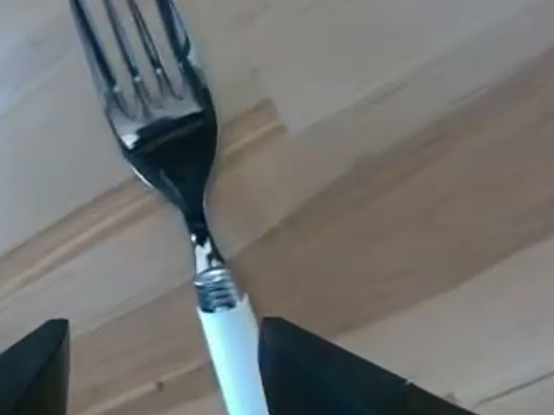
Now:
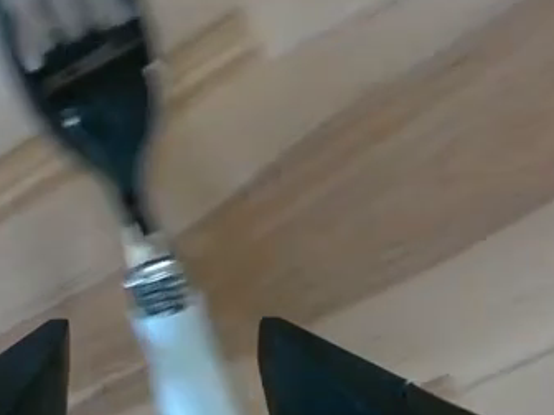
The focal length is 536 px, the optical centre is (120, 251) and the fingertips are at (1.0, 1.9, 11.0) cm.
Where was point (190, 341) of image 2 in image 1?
[237, 335]
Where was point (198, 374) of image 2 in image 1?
[240, 371]
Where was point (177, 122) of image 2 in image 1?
[227, 174]
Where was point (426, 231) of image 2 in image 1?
[426, 266]
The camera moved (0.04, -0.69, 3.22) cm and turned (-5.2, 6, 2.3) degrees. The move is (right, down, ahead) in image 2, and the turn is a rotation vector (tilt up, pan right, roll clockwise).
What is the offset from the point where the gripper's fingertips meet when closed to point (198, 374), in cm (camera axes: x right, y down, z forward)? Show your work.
Same point in image 1: (240, 371)
Lens distortion: small
Corrected for the turn = (240, 371) rotated by (5.2, -6, -2.3) degrees = (184, 315)
Shift in y = 315 - 374 = -59 px
Pixels from centre = 315 - 251 = 64 px
Depth = (focal length * move down - pixels from centre * move ahead) / shift = (536 * (-0.69) - 64 * 3.22) / (-59) = (-369.84 - 206.08) / (-59) = -575.92 / (-59) = 9.8 cm
Right of the camera = (x - centre x) * depth / focal length = (198 - 120) * 9.8 / 536 = 1.4 cm
Down from the camera = (y - centre y) * depth / focal length = (374 - 251) * 9.8 / 536 = 2.2 cm
Offset = (right, down, depth) - fingertips = (1.4, 2.2, 9.8) - (1.0, 1.9, 11.0) = (0.4, 0.3, -1.2) cm
Would closing now pinch that exact spot? yes
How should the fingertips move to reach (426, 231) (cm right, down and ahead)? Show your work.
Same point in image 1: (426, 266)
Lens distortion: small
Corrected for the turn = (426, 266) rotated by (5.2, -6, -2.3) degrees = (356, 207)
Shift in x = 356 - 426 = -70 px
Pixels from centre = 356 - 120 = 236 px
Depth = (focal length * move right - pixels from centre * move ahead) / shift = (536 * 0.04 - 236 * 3.22) / (-70) = (21.44 - 759.92) / (-70) = -738.48 / (-70) = 10.5 cm
Right of the camera = (x - centre x) * depth / focal length = (426 - 120) * 10.5 / 536 = 6.0 cm
Down from the camera = (y - centre y) * depth / focal length = (231 - 251) * 10.5 / 536 = -0.4 cm
Offset = (right, down, depth) - fingertips = (6.0, -0.4, 10.5) - (1.0, 1.9, 11.0) = (5.0, -2.3, -0.5) cm
Would closing now pinch that exact spot? no
